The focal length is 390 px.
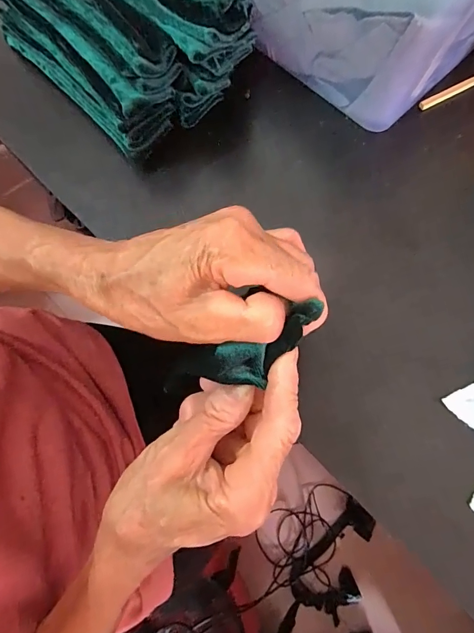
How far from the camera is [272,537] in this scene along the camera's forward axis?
91.7 centimetres

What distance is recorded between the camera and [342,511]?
90.7cm

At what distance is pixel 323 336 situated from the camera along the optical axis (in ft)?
0.89

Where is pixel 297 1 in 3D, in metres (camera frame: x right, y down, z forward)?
(0.043, -0.222, 0.260)

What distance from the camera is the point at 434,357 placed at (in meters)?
0.26

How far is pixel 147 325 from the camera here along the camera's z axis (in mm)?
191

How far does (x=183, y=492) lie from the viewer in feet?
0.63

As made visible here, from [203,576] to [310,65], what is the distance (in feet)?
2.39

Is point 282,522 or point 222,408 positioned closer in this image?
point 222,408

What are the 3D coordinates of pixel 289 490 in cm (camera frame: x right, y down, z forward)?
(13.2, 41.3, 92.9)

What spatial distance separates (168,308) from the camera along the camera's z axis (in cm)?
18.0

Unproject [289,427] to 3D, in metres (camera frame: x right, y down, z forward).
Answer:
(0.026, 0.053, 0.187)

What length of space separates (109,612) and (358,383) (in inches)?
7.35

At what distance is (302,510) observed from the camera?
923 millimetres

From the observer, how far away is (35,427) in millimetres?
327

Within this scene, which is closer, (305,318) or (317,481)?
(305,318)

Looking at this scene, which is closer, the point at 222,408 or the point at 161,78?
the point at 222,408

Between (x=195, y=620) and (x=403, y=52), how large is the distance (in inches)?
28.40

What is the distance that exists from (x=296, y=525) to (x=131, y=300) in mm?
900

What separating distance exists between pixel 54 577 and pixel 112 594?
11.3cm

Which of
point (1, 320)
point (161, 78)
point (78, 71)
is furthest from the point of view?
point (1, 320)

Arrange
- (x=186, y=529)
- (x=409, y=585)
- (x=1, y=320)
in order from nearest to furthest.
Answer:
(x=186, y=529) → (x=1, y=320) → (x=409, y=585)

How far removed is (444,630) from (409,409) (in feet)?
2.96
